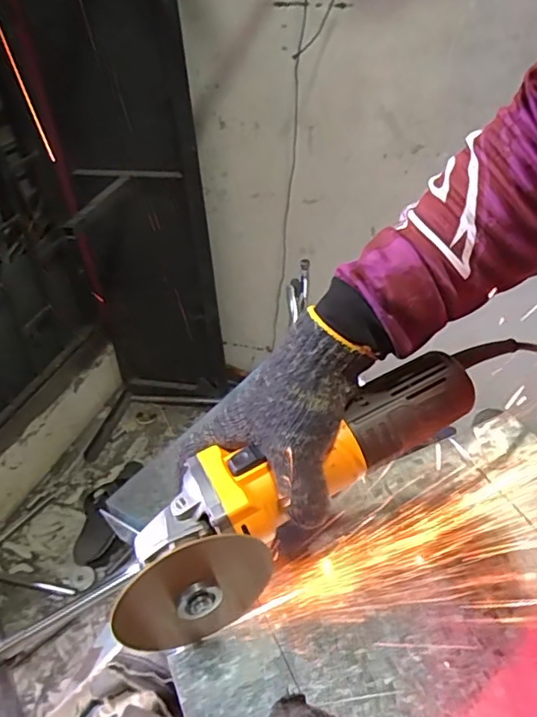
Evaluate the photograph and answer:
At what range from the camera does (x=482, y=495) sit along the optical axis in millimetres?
457

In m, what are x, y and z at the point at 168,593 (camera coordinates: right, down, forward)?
(-0.060, 0.141, 0.332)

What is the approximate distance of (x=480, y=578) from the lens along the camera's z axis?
16.04 inches

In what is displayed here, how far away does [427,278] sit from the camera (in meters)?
0.351

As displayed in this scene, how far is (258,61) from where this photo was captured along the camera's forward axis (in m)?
1.189

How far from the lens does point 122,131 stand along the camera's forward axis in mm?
1381

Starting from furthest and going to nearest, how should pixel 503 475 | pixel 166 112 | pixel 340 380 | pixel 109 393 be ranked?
pixel 109 393, pixel 166 112, pixel 503 475, pixel 340 380

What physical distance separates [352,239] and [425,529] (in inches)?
42.55

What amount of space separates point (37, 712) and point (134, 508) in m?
0.625

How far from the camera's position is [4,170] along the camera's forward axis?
1.416 meters

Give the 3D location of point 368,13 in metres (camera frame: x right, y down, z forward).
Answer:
(0.193, -0.665, 1.068)

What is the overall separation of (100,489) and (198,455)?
45.66 inches

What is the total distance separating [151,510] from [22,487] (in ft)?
2.828

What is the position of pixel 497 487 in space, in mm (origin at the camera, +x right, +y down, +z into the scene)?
(191, 108, 461)

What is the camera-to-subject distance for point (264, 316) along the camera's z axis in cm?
168.8

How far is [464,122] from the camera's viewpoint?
1.151m

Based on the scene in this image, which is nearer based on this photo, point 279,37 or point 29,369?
point 279,37

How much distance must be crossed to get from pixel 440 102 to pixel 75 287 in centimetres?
109.4

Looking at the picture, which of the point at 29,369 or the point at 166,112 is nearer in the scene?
the point at 166,112

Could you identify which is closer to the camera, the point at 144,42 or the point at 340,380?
the point at 340,380

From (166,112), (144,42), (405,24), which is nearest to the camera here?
(405,24)

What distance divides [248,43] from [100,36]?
1.017 ft

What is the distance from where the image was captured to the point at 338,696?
1.139ft
